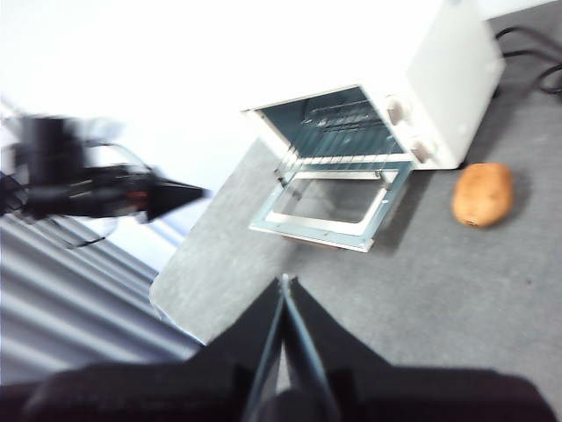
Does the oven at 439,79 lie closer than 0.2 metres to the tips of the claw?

No

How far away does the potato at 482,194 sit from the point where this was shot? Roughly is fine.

Its depth is about 0.46 metres.

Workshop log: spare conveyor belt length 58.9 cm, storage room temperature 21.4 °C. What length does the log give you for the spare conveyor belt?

The log gives the spare conveyor belt's length as 58.9 cm.

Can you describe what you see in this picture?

A white toaster oven with its door open sits on a grey surface next to a brownish-orange, potato-like object, with dark gripper fingers at the bottom edge and a blurry dark device off to the left.

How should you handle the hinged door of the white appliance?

Move it slowly along its hinge and avoid pressing down hard on it while it is open.

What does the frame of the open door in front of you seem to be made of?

Metal and glass

